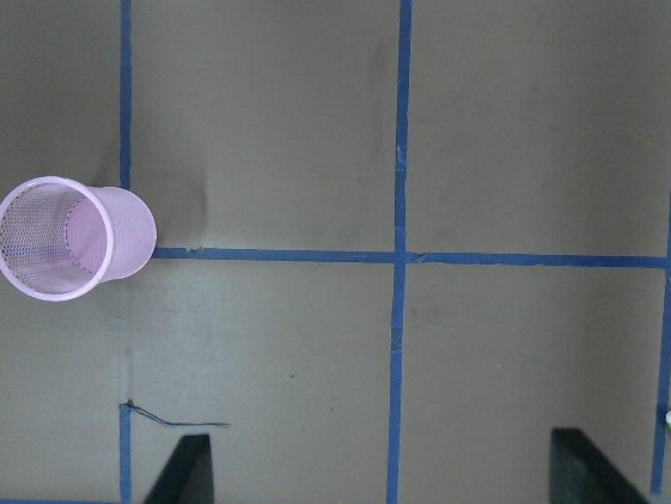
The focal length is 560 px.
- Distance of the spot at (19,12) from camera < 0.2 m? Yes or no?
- No
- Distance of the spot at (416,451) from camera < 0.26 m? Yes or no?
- No
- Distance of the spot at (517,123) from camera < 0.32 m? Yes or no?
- No
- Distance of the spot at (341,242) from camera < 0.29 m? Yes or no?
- No
